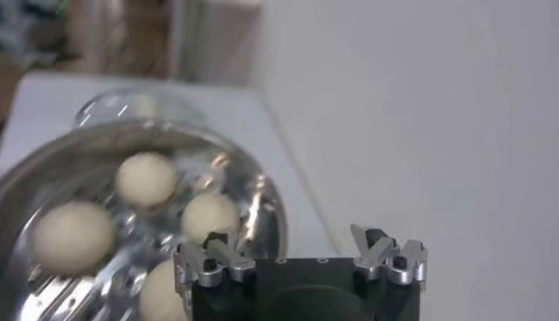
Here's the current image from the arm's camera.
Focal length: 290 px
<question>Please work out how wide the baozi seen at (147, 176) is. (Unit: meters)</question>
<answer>About 0.076 metres.</answer>
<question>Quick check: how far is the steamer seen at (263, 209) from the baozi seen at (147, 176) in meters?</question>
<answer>About 0.156 metres.</answer>
